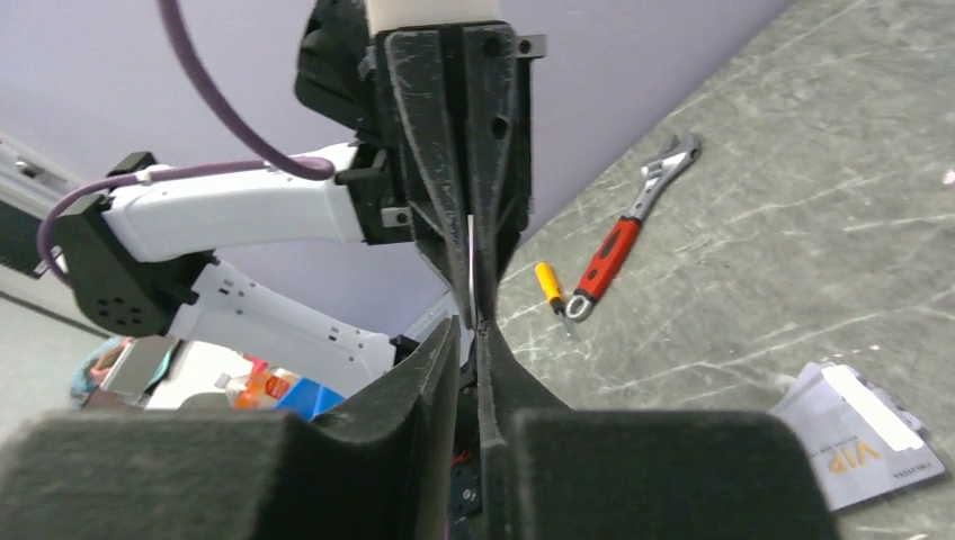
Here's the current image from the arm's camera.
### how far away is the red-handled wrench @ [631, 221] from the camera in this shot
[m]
0.554 metres

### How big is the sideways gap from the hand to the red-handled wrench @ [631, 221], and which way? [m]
right 0.169 metres

